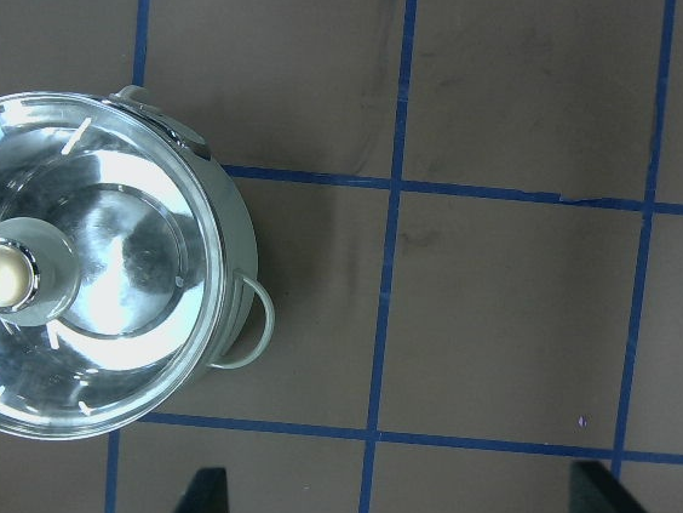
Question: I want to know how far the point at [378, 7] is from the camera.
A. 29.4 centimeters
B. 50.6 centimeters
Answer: B.

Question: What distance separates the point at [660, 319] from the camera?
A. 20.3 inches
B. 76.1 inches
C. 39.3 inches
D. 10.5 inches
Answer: A.

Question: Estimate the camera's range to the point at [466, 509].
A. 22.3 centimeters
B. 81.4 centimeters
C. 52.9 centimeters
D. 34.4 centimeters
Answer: C.

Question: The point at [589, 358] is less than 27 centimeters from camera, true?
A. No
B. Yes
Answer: A.

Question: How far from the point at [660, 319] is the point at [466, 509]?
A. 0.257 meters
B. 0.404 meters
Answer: A.

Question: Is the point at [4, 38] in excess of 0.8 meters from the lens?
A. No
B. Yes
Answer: A.

